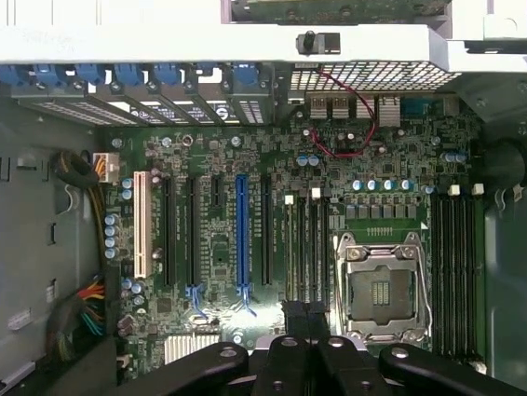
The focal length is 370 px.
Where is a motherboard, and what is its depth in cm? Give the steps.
Location: (233, 223)
Opposite edges: (107, 250), (474, 222)
Size in the image = √((474 - 107)² + (250 - 222)²) = 368 px
Actual size ≈ 31.1 cm
Depth = focal length · actual size / size in the image = 370 · 31.1 / 368 = 31.3 cm
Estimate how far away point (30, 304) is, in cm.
22.7
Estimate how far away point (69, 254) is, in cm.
27.0
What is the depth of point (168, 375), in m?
0.082
